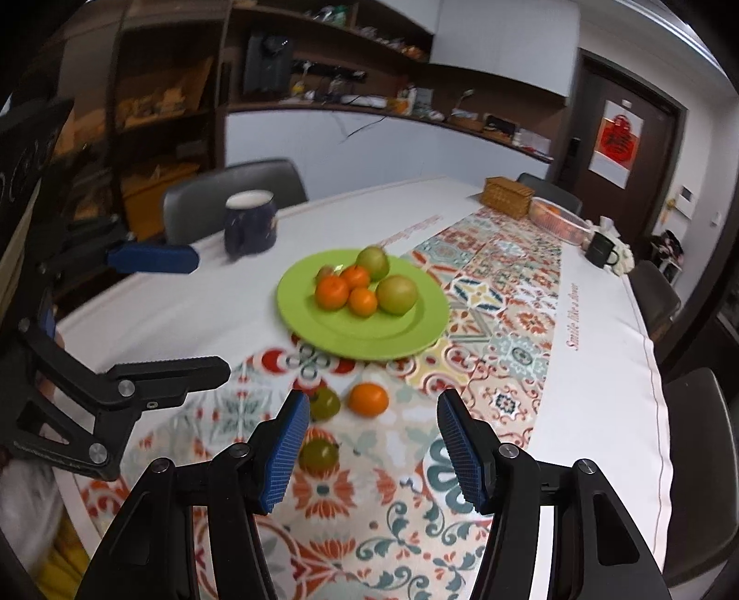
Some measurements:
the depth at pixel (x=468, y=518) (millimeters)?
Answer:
It's 175mm away.
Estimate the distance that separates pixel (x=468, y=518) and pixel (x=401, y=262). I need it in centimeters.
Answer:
35.5cm
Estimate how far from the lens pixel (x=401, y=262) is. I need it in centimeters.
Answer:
I'd say 43.7cm.
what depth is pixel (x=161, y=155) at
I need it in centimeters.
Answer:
The camera is 108.2cm from pixel (x=161, y=155).
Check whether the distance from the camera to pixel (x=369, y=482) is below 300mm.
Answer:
Yes
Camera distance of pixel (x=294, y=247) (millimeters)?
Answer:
Pixel (x=294, y=247) sits about 475mm away.
